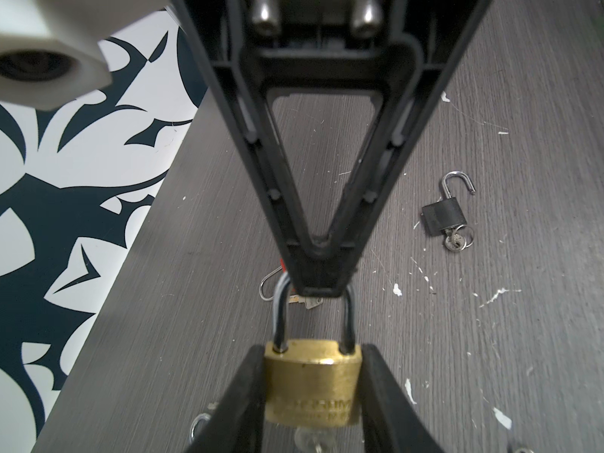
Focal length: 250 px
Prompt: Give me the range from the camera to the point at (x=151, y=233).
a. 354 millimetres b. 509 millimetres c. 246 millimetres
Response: b

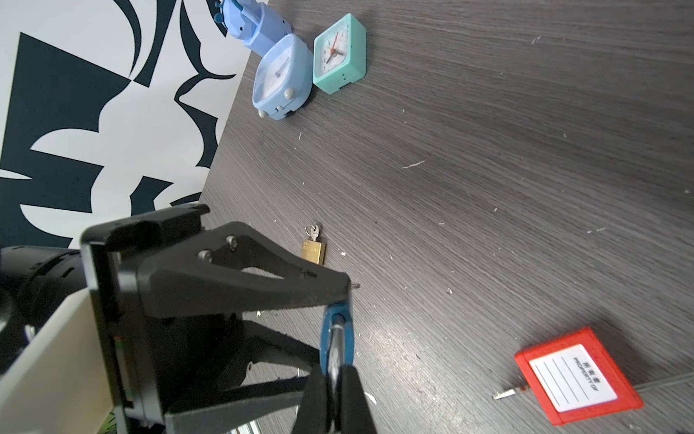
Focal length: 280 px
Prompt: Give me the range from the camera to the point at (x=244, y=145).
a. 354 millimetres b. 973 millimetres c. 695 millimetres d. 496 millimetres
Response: d

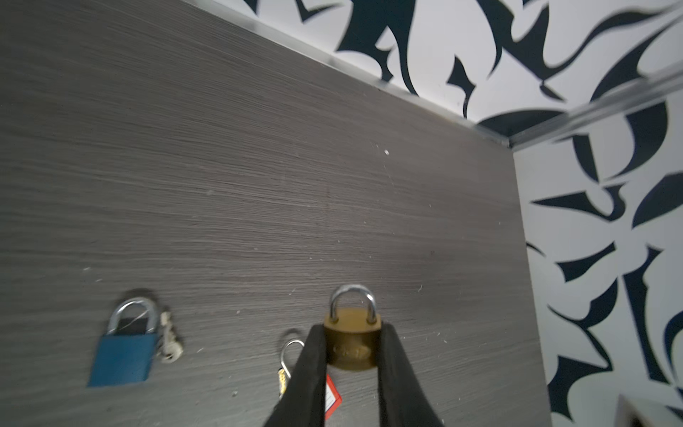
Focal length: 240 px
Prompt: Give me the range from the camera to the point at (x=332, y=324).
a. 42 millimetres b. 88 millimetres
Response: b

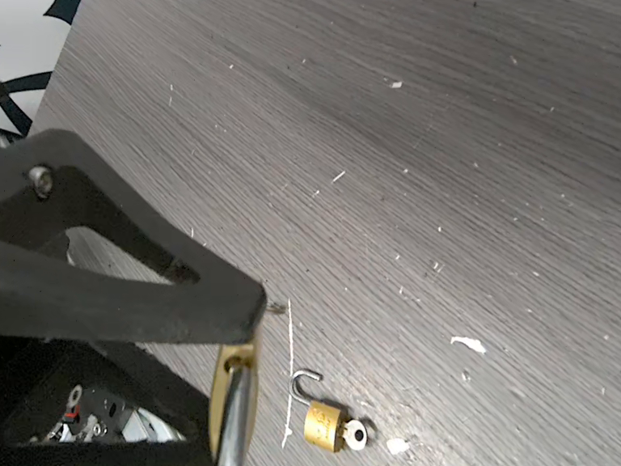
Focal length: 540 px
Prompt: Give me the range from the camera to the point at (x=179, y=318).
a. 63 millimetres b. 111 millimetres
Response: b

